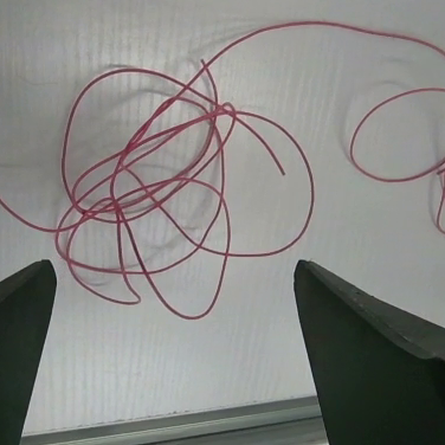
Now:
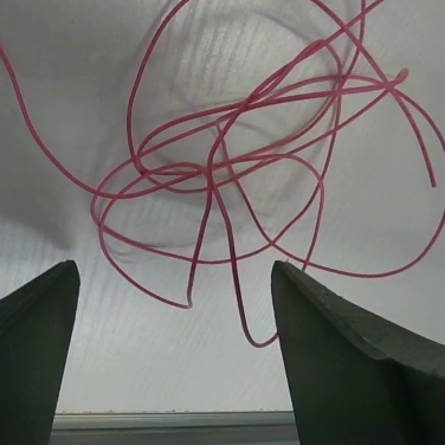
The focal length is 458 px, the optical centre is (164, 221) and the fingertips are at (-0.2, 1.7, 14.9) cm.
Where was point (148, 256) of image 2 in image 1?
[110, 277]
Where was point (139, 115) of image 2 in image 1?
[72, 174]
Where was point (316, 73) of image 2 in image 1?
[190, 117]
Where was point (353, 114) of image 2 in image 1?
[224, 139]
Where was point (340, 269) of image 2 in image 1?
[250, 253]
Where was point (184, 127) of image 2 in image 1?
[106, 175]
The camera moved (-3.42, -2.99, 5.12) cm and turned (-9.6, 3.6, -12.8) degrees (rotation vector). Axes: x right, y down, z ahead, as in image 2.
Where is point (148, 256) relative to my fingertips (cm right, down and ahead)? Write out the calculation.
Match in image 1: (110, 277)
Lens distortion: small
With the camera's turn undone = (110, 277) rotated by (9.6, -3.6, 12.8) degrees = (78, 184)
Shift in y = 184 - 256 = -72 px
Pixels from centre = 184 - 221 = -37 px
Depth = (focal length * move down - pixels from centre * move ahead) / shift = (458 * (-2.99) - (-37) * 5.12) / (-72) = (-1369.42 - (-189.44)) / (-72) = -1179.98 / (-72) = 16.4 cm
Right of the camera = (x - centre x) * depth / focal length = (148 - 164) * 16.4 / 458 = -0.6 cm
Down from the camera = (y - centre y) * depth / focal length = (256 - 221) * 16.4 / 458 = 1.3 cm
Offset = (right, down, depth) - fingertips = (-0.6, 1.3, 16.4) - (-0.2, 1.7, 14.9) = (-0.4, -0.4, 1.5) cm
Between the fingers? maybe
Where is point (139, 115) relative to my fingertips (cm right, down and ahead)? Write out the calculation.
Match in image 1: (72, 174)
Lens distortion: small
With the camera's turn undone = (72, 174) rotated by (9.6, -3.6, 12.8) degrees = (60, 70)
Shift in x = 60 - 139 = -79 px
Pixels from centre = 60 - 164 = -104 px
Depth = (focal length * move right - pixels from centre * move ahead) / shift = (458 * (-3.42) - (-104) * 5.12) / (-79) = (-1566.36 - (-532.48)) / (-79) = -1033.88 / (-79) = 13.1 cm
Right of the camera = (x - centre x) * depth / focal length = (139 - 164) * 13.1 / 458 = -0.7 cm
Down from the camera = (y - centre y) * depth / focal length = (115 - 221) * 13.1 / 458 = -3.0 cm
Offset = (right, down, depth) - fingertips = (-0.7, -3.0, 13.1) - (-0.2, 1.7, 14.9) = (-0.5, -4.7, -1.8) cm
Between the fingers? no
